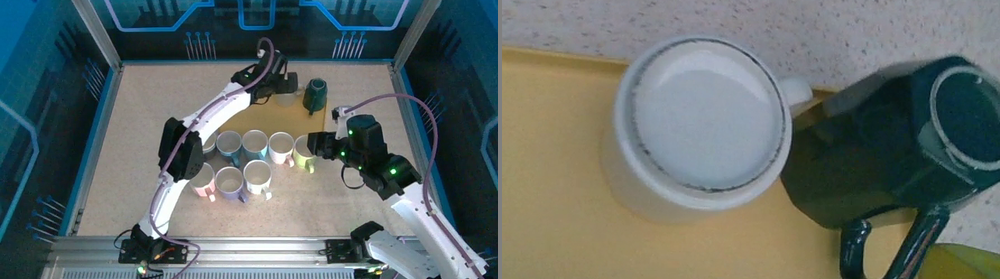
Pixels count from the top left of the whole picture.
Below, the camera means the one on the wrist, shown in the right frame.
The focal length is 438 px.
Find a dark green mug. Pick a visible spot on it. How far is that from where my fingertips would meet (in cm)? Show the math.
Where the fingertips would meet: at (703, 266), depth ≈ 9.3 cm
Dark green mug: at (923, 134), depth ≈ 18.0 cm
Ahead = object depth - fingertip depth = 18.0 - 9.3 = 8.7 cm
Right of the fingertips ≈ 9.3 cm
Down from the fingertips ≈ -2.2 cm
Total distance = √(ahead² + right² + down²) = √(8.7² + 9.3² + (-2.2)²) = 12.9 cm
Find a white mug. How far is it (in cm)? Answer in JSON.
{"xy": [699, 122], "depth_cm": 18.6}
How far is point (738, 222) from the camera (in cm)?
25.9
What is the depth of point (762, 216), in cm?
26.4
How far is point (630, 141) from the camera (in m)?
0.181
